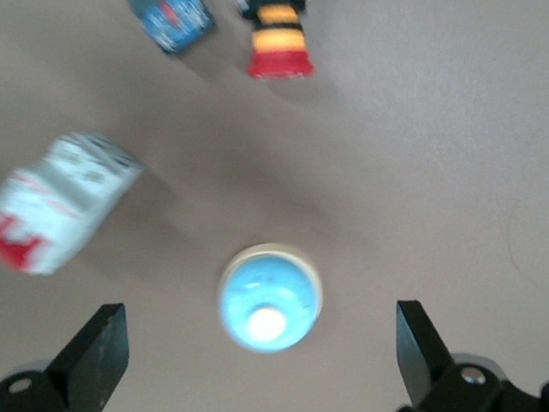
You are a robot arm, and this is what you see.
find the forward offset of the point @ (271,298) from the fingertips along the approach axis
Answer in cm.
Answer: 9.8
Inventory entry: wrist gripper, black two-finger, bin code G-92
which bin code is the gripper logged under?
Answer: G-92
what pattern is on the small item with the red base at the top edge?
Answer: Yellow-orange and black stripes
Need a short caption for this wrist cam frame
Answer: Gripper above small objects on a table
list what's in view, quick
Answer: Two black gripper fingers, a round light blue object with a white spot, a white and red carton-like item, a blue item and a striped item with a red base, all on a grey-beige surface.
